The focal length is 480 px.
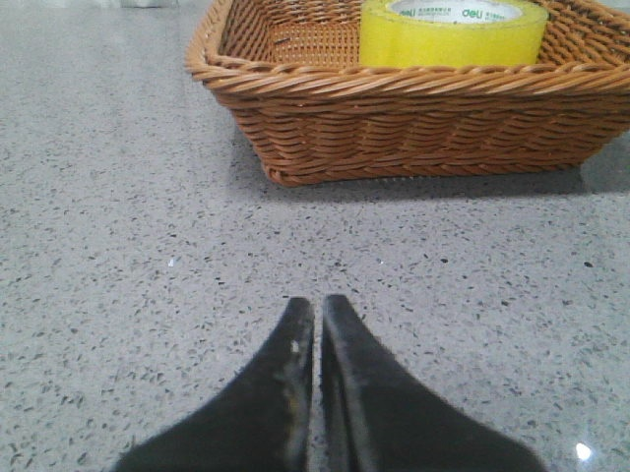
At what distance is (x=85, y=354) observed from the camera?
6.40 inches

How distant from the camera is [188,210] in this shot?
23.1 cm

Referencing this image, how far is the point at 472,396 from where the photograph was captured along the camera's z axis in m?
0.15

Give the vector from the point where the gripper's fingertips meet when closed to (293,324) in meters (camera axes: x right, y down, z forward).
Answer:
(-0.004, -0.012, -0.021)

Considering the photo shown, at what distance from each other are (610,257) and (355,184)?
0.386 feet

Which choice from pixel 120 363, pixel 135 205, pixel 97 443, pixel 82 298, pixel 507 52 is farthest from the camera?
pixel 507 52

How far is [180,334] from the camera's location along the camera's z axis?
170 mm

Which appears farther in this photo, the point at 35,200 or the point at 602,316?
the point at 35,200

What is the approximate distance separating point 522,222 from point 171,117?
0.22 metres

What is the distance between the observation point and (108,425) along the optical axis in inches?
5.61

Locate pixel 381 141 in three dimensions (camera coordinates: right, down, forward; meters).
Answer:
(0.030, -0.034, 0.221)

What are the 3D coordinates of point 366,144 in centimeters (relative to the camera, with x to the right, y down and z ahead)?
(2.3, -3.3, 22.3)

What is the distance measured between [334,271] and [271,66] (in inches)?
3.43

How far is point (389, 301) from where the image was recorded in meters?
0.18

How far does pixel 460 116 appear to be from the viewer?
0.674 feet

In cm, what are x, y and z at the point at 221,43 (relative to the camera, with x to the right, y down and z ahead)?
(-4.7, -8.7, 24.5)

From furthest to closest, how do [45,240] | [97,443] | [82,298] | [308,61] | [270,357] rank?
[308,61] > [45,240] > [82,298] > [97,443] > [270,357]

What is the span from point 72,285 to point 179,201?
6.5 cm

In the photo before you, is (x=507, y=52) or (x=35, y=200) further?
(x=507, y=52)

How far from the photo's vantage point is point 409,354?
164mm

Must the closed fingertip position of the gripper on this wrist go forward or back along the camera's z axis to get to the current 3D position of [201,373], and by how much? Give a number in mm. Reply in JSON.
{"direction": "forward", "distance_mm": 40}

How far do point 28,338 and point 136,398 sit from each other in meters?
0.05

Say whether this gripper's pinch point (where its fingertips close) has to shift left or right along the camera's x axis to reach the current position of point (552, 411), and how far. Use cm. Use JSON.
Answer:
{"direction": "right", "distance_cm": 7.2}

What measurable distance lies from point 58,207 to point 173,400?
129mm

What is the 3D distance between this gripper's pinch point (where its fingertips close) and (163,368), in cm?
6.6

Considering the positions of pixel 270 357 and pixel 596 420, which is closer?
pixel 270 357

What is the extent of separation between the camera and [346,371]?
0.08m
